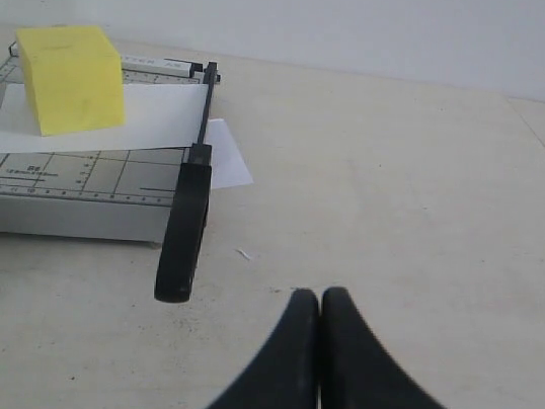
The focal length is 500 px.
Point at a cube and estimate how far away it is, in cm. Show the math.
Position in the image: (70, 79)
Edges: (65, 26), (79, 131)
Span in pixels = √((79 − 65)² + (131 − 26)²) = 106 px
Actual span ≈ 8.3 cm
Depth = focal length × actual span ÷ span in pixels = 500 × 8.3 ÷ 106 = 39.2 cm
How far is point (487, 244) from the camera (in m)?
0.437
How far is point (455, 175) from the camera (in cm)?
52.0
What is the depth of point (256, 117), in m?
0.543
